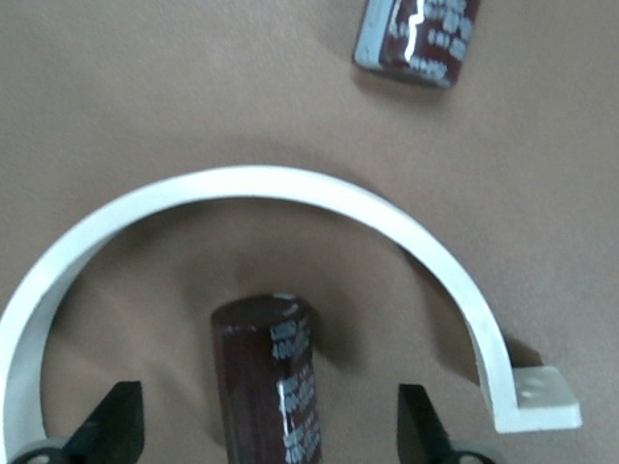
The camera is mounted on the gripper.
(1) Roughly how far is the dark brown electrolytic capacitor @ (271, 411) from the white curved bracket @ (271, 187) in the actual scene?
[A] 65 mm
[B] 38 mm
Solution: A
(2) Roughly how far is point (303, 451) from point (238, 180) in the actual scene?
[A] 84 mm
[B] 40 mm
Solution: A
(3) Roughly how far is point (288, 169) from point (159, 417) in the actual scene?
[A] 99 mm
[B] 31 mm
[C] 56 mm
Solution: A
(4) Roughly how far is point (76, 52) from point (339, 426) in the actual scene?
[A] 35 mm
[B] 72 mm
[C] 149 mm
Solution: C
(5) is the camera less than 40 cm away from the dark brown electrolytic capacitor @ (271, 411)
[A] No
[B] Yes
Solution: B
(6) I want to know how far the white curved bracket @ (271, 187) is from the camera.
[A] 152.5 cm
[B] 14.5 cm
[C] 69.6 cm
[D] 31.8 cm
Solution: B
